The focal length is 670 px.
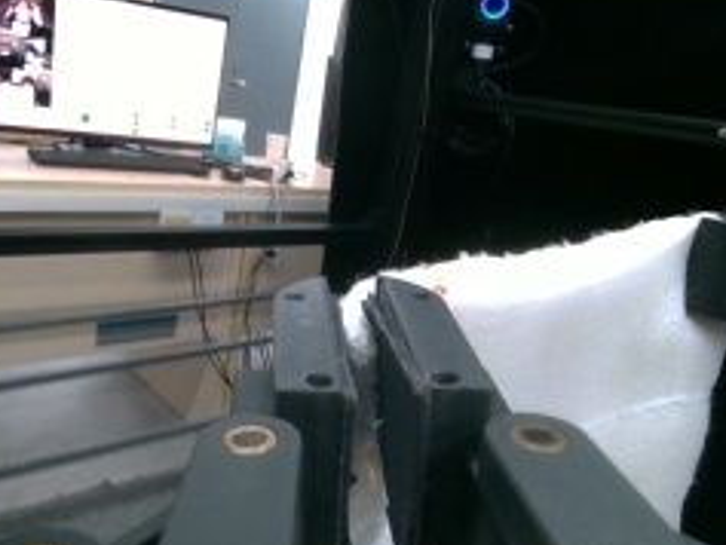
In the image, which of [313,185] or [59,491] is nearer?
[59,491]

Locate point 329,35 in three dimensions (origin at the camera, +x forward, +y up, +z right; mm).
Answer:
(4975, 1750, -264)

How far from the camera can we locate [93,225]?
137.1 centimetres

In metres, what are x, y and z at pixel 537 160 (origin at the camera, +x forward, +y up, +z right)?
(1.444, 0.231, 0.356)

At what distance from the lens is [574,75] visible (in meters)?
1.380

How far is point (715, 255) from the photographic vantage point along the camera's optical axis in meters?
0.169

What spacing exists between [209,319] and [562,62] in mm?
1001

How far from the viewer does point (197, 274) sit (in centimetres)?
163.4

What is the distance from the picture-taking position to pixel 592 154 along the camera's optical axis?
135.0cm

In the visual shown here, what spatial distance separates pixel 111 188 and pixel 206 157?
0.456 m

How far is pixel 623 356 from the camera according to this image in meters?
0.174

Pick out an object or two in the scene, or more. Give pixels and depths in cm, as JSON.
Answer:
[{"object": "towel", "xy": [586, 310], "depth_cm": 16.4}]

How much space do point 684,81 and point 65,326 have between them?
4.322 feet

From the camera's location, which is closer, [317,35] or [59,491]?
[59,491]

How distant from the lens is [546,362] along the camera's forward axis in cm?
15.9

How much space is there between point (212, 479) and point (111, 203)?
1431 millimetres

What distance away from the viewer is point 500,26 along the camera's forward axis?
4.721 ft

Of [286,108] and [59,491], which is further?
[286,108]
